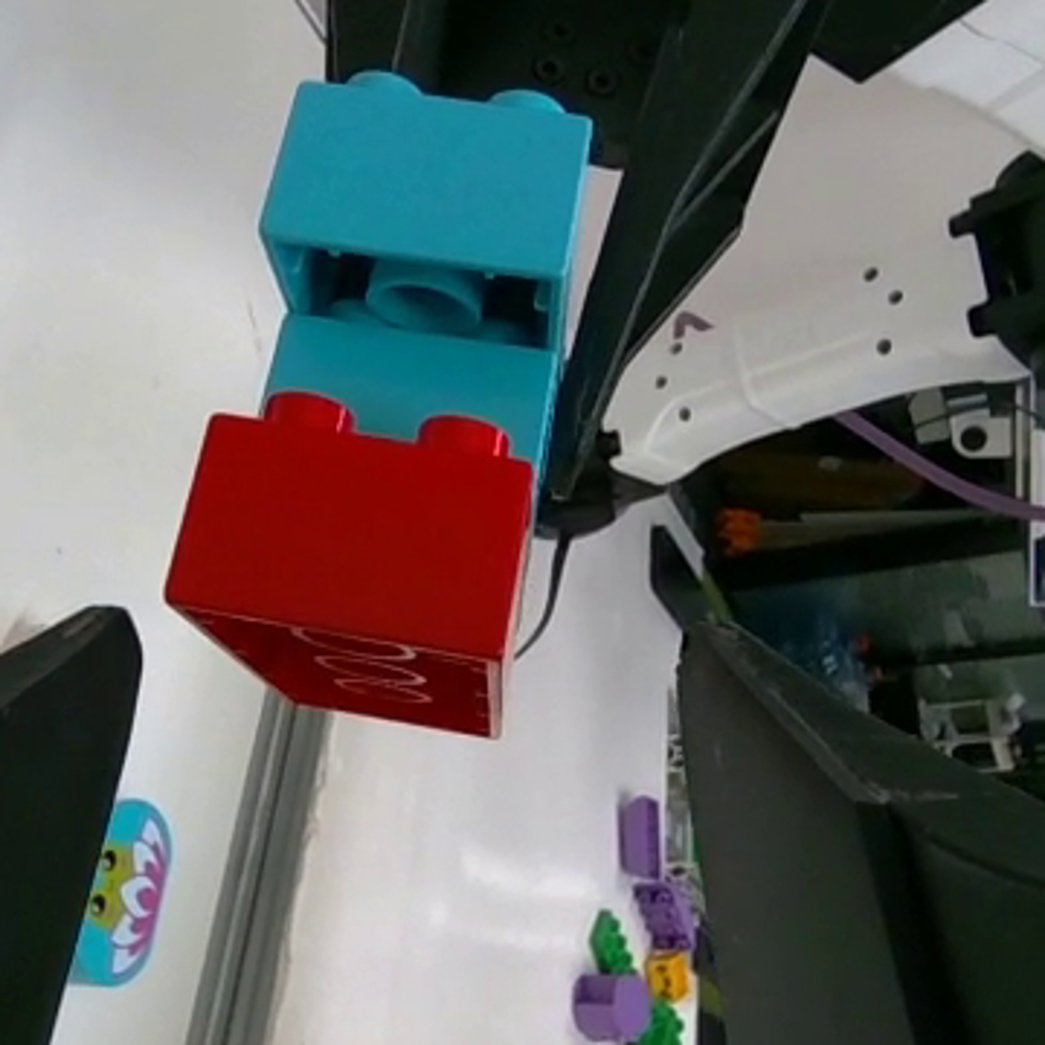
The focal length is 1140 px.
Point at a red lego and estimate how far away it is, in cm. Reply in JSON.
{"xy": [352, 561], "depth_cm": 10.4}
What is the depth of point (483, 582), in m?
0.10
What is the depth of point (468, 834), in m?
0.67
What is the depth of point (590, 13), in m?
0.19
